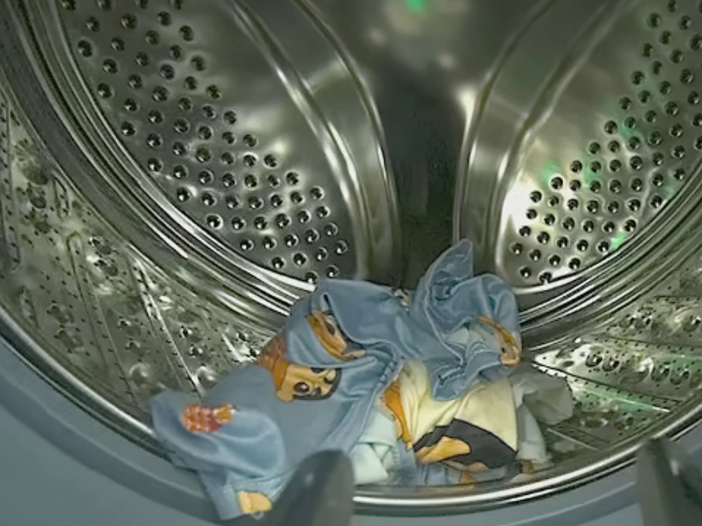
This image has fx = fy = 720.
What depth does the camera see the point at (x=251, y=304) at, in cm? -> 53.9 cm
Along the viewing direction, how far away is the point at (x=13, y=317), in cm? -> 27.5 cm
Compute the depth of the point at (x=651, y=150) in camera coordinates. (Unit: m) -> 0.516 m
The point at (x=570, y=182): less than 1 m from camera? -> Yep
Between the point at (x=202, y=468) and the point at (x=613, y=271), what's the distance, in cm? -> 38.4 cm
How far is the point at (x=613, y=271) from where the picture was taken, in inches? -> 21.7 in
